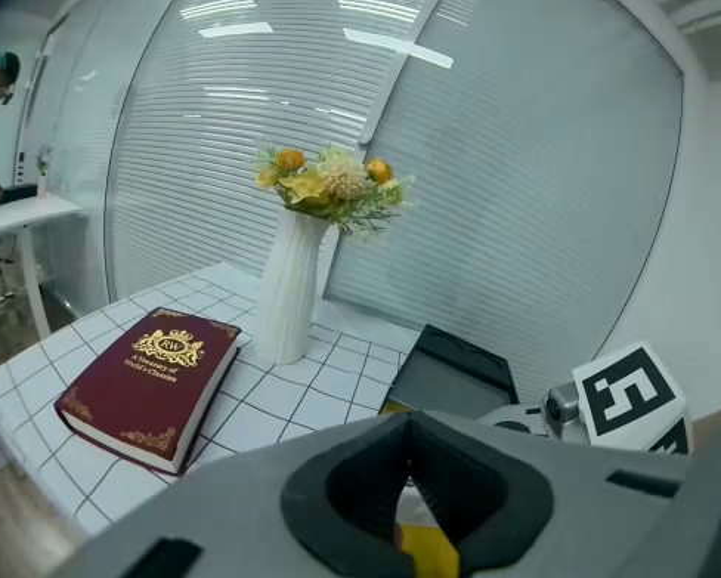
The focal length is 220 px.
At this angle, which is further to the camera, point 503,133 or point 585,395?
point 503,133

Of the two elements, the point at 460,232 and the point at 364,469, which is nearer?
the point at 364,469

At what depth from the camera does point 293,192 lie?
0.269 metres

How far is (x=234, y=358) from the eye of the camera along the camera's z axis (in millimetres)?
337

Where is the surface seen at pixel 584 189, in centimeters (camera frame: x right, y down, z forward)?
(66.9, -32.9, 45.1)

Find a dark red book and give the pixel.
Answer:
[152, 380]

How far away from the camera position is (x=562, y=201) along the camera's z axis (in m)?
0.480

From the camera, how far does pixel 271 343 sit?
34.1cm

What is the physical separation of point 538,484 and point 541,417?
159 millimetres

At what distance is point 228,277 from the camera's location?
23.63 inches

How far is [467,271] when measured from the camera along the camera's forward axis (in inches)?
23.16

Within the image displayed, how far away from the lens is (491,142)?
0.482 meters

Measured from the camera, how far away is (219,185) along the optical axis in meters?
0.625

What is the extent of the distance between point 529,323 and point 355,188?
26.88 inches

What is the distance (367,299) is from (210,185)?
60.9 cm

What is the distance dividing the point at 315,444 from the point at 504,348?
76.0 centimetres

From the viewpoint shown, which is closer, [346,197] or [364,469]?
[364,469]

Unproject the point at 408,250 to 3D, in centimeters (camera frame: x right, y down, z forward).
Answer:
(13.0, -10.8, 60.2)
